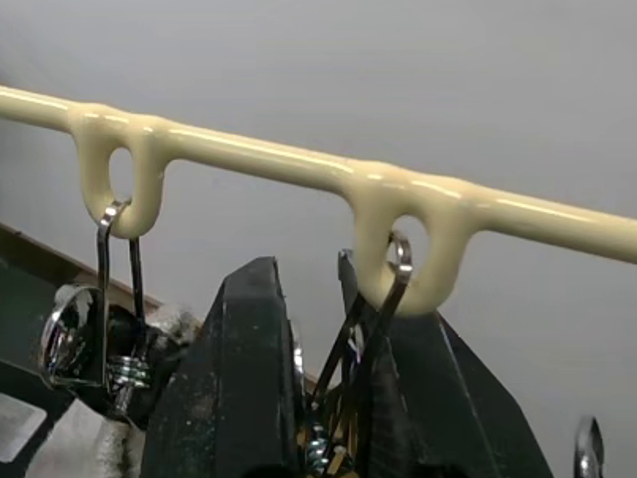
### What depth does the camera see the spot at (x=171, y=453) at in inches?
From the lens, the spot at (x=171, y=453) is about 2.5 in away.

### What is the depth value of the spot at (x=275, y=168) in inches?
From where the picture was taken, the spot at (x=275, y=168) is about 3.0 in away.

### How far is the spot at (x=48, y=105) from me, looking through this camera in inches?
The estimated depth of the spot at (x=48, y=105) from the camera is 3.3 in.

